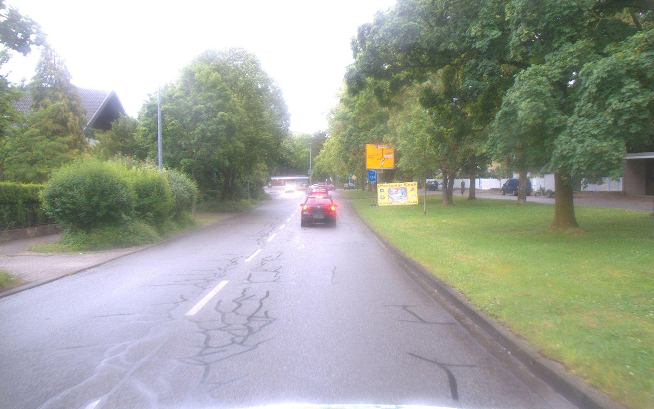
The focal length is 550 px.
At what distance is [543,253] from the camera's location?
12.1 meters

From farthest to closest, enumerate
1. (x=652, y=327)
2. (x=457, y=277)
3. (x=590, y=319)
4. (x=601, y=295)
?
(x=457, y=277)
(x=601, y=295)
(x=590, y=319)
(x=652, y=327)

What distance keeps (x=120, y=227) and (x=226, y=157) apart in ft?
67.2

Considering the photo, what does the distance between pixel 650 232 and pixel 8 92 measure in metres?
16.8

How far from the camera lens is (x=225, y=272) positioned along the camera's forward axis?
11.0m

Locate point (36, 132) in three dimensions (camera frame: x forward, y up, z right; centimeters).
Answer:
(2976, 355, -1602)

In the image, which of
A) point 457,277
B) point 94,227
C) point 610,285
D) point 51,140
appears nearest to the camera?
point 610,285

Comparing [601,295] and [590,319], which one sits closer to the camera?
[590,319]

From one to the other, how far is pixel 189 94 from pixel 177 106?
1861 mm

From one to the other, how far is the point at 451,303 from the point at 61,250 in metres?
13.2

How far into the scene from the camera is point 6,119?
9363mm

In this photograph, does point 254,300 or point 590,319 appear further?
point 254,300

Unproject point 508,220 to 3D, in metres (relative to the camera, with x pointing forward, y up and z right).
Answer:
(23.71, -0.77, 7.57)

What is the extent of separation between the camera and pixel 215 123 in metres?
31.9

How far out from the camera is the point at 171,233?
22296 millimetres

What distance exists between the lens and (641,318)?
6.26 m

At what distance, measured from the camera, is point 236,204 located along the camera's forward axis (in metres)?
45.2

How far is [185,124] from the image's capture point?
32609mm

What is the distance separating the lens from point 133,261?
1412cm

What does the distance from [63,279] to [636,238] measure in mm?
14212

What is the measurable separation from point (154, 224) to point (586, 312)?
17347mm

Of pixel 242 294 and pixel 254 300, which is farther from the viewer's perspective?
pixel 242 294

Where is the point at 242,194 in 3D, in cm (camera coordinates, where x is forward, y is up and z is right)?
(5670, 67, -923)
